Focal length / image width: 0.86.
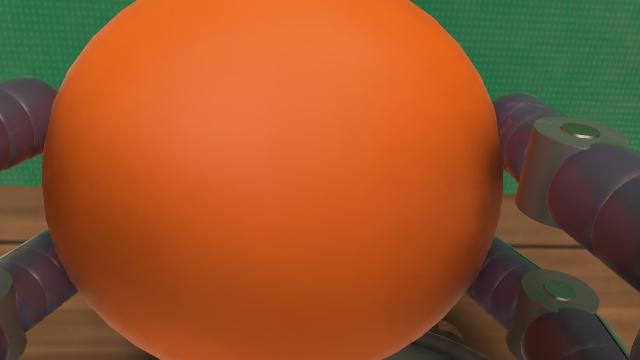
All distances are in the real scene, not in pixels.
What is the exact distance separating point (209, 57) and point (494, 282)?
0.096 meters

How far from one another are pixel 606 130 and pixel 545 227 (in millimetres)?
553

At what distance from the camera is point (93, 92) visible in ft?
0.388

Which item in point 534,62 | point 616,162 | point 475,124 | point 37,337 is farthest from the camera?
point 37,337

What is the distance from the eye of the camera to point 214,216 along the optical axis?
11.5cm

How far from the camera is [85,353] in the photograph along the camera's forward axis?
66.5 centimetres

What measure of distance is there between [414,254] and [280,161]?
0.040 m

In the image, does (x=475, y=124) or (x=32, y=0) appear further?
(x=32, y=0)

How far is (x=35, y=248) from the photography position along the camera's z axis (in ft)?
0.477

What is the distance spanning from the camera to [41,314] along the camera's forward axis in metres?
0.140

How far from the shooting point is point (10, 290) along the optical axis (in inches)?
5.10

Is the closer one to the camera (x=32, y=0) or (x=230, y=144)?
(x=230, y=144)

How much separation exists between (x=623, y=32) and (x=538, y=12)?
0.091 meters

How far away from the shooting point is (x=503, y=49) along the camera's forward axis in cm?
53.5

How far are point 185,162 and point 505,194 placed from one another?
0.549 metres

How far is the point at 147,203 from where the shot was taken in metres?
0.118

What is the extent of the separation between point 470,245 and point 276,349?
0.182 feet

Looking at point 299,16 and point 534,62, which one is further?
point 534,62

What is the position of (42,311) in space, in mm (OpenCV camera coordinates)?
(-70, 33, 140)

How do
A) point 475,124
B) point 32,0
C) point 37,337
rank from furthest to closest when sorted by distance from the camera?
point 37,337, point 32,0, point 475,124

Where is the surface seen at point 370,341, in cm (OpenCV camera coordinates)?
(1.3, 4.3, 14.5)

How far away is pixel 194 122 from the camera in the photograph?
0.371 ft

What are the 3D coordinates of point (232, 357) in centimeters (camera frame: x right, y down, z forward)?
(-2.3, 4.6, 14.2)
